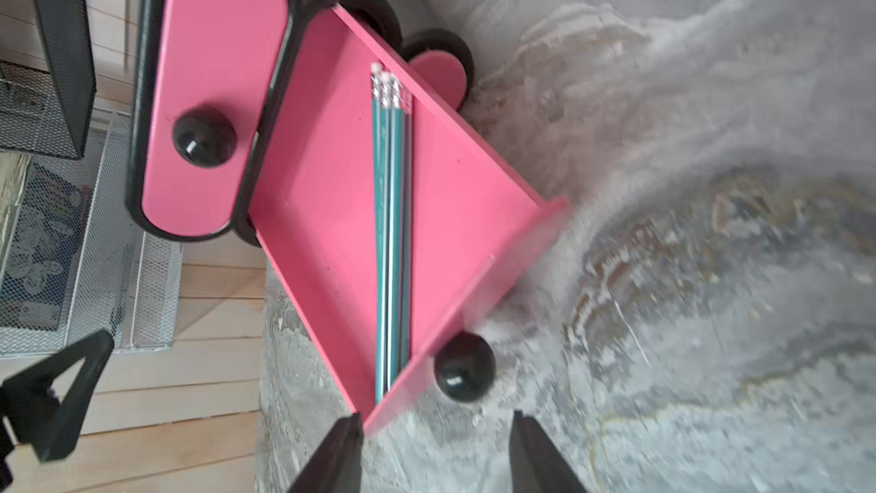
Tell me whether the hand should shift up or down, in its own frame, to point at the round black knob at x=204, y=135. up
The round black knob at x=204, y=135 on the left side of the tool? yes
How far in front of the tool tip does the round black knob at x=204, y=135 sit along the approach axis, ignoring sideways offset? 0.135 meters
